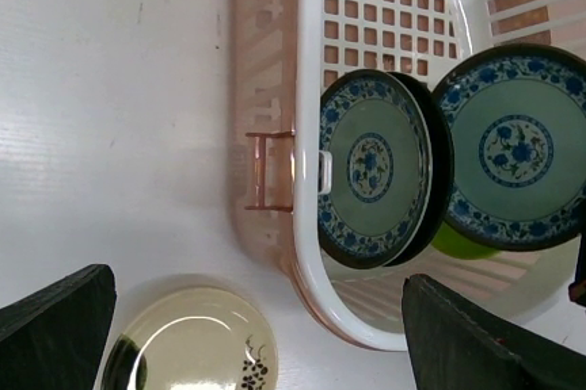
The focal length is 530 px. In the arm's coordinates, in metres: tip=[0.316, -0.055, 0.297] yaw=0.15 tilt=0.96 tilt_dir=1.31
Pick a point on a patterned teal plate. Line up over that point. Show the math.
Patterned teal plate: pixel (537, 121)
Where the gripper would land: (85, 230)
Offset right in the picture ≈ 0.285 m
Offset up in the picture ≈ 0.081 m
Picture right, in the arm's axes = (cos(yaw), sin(yaw)) = (cos(0.15), sin(0.15)) = (0.989, 0.149)
Picture up, in the arm's axes = (-sin(yaw), cos(yaw)) = (-0.149, 0.989)
Move = offset right × picture right + offset up × picture up = 0.285 × (0.989, 0.149) + 0.081 × (-0.149, 0.989) = (0.270, 0.123) m
Goal = tip + move = (0.316, -0.055) + (0.270, 0.123) = (0.586, 0.068) m
Length of the move = √(0.270² + 0.123²) = 0.297 m
Lined up to begin with (within 0.02 m)? 0.297 ≥ 0.02, so no
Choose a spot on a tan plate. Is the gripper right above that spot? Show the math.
Tan plate: pixel (190, 370)
Where the gripper would land: (85, 230)
Offset right in the picture ≈ 0.083 m
Offset up in the picture ≈ -0.120 m
Picture right, in the arm's axes = (cos(yaw), sin(yaw)) = (cos(0.15), sin(0.15)) = (0.989, 0.149)
Picture up, in the arm's axes = (-sin(yaw), cos(yaw)) = (-0.149, 0.989)
Move = offset right × picture right + offset up × picture up = 0.083 × (0.989, 0.149) + (-0.120) × (-0.149, 0.989) = (0.100, -0.106) m
Goal = tip + move = (0.316, -0.055) + (0.100, -0.106) = (0.416, -0.161) m
Length of the move = √(0.100² + (-0.106)²) = 0.146 m
Lined up (within 0.02 m)? 0.146 ≥ 0.02, so no
